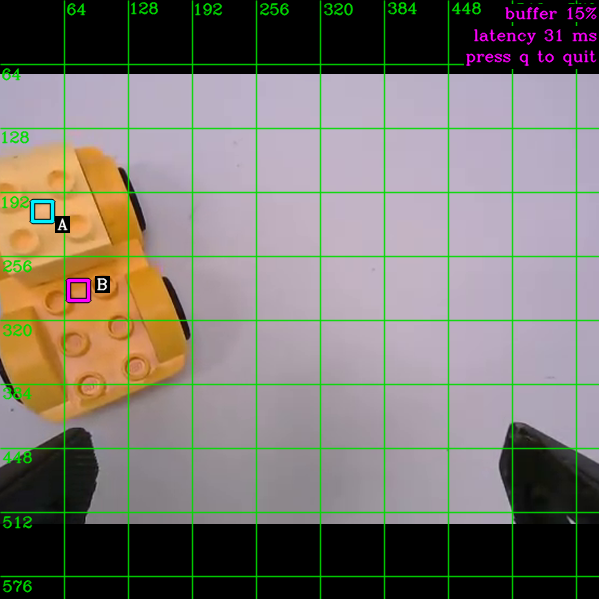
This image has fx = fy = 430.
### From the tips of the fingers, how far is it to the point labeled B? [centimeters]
10.2

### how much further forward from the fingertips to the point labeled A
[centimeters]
6.3

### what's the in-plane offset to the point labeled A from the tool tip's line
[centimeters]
left 8.2 and up 3.7

